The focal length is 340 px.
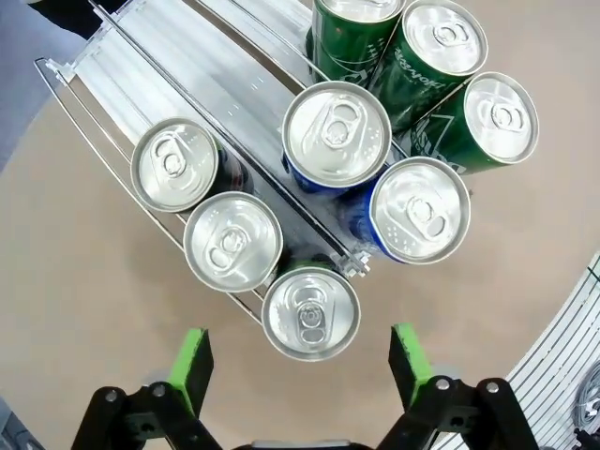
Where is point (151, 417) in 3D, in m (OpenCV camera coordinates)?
(-0.047, 0.059, 0.086)

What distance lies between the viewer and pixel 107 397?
3.35 inches

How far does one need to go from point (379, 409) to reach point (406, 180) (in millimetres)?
258

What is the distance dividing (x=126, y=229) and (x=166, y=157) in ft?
0.541

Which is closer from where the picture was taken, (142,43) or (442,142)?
(442,142)

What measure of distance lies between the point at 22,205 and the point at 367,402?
0.440 m

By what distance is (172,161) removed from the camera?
17.1 centimetres

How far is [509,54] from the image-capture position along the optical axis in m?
0.291

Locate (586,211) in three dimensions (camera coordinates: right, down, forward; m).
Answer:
(0.338, -0.019, 0.298)

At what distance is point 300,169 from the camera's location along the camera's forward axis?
153 mm

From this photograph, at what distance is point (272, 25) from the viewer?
284mm

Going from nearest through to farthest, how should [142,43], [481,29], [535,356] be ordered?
1. [481,29]
2. [142,43]
3. [535,356]

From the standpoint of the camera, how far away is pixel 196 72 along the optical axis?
285 millimetres

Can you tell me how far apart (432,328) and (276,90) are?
268 millimetres

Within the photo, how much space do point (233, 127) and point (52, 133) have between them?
0.721ft

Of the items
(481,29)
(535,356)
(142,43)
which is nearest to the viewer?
(481,29)

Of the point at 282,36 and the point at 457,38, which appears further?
the point at 282,36

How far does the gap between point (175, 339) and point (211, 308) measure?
0.169ft

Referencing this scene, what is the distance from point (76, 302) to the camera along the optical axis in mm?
299

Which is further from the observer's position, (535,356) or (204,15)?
(535,356)

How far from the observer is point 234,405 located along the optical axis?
303mm

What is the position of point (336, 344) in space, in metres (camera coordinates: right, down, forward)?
(0.018, 0.063, 0.174)

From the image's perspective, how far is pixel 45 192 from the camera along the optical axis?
0.295 meters
